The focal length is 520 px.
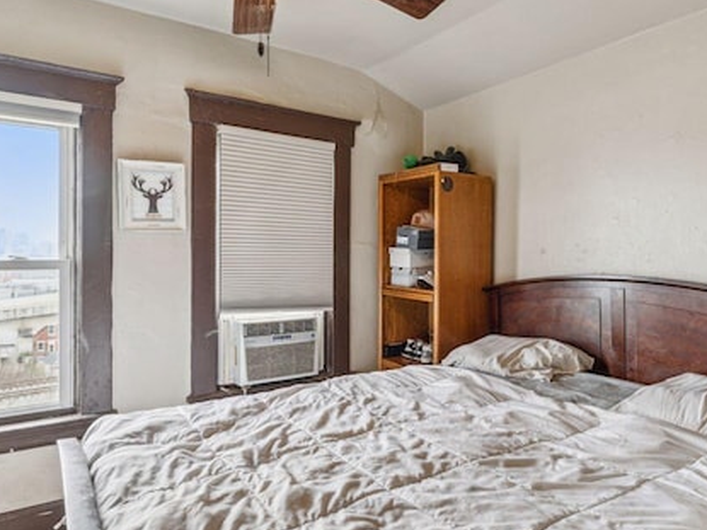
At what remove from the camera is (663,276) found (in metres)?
2.35

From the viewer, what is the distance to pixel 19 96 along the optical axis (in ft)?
8.41

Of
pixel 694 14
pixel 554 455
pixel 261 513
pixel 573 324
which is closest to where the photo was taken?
pixel 261 513

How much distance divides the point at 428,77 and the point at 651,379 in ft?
7.47

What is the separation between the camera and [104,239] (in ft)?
9.00

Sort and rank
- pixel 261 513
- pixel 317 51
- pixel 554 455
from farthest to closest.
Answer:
pixel 317 51, pixel 554 455, pixel 261 513

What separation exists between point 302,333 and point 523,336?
134cm

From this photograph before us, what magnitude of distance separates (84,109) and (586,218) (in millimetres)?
2651

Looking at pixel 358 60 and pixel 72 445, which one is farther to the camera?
pixel 358 60

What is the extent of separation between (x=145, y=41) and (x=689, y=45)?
2.70m

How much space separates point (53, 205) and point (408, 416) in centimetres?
208

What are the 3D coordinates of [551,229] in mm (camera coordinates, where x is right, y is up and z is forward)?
(1160, 208, 2919)

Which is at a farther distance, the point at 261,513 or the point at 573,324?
the point at 573,324

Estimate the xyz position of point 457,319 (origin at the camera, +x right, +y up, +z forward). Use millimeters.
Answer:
(650, -338, 3129)

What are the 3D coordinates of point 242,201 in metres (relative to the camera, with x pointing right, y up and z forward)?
(-0.64, 0.37, 3.12)

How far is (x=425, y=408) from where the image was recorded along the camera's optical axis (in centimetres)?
197

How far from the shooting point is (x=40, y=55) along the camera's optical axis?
2.62 metres

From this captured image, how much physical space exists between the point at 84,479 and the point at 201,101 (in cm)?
212

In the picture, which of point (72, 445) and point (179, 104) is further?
point (179, 104)

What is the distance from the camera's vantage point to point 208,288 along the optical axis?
301 centimetres

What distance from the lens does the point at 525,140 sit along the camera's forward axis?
3083mm

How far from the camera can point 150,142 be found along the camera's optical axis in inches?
113

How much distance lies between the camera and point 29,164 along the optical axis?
8.84 ft
